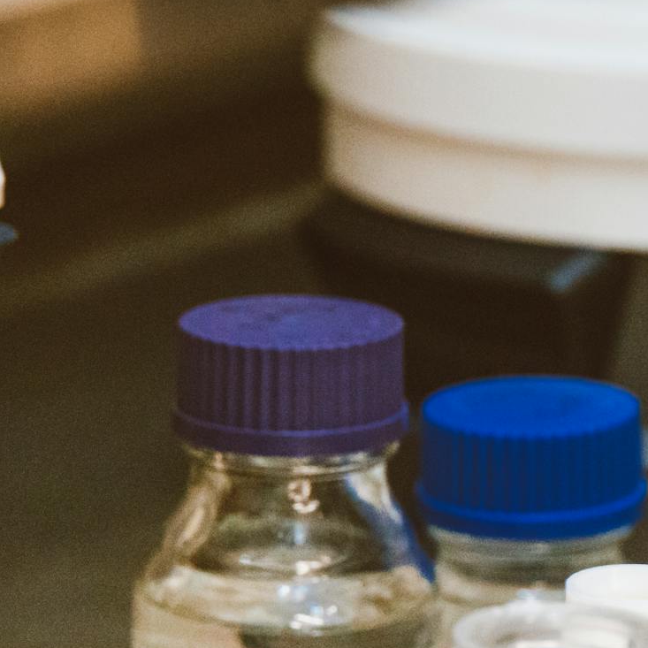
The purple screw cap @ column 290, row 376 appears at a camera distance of 71.7 cm.
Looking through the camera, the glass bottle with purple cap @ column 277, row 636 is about 73.9 cm away.
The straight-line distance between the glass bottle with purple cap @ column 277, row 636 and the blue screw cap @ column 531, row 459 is 7.4 cm.
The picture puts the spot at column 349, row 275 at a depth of 97.2 cm.
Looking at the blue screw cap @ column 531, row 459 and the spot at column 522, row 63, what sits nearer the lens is the blue screw cap @ column 531, row 459.
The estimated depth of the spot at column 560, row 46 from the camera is 92.4 cm.
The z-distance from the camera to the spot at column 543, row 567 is 78.0 cm.
